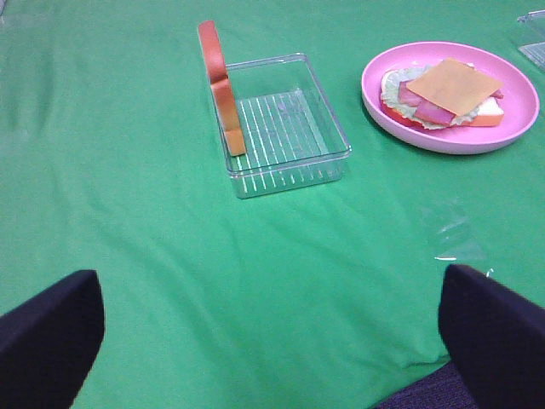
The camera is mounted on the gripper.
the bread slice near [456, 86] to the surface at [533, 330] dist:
0.493 m
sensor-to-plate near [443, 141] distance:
0.467 m
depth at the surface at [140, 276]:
0.403 m
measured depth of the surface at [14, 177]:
0.493 m
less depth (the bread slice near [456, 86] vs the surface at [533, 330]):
the surface at [533, 330]
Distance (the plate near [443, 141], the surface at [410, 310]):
0.197 m
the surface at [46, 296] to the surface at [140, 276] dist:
0.318 m
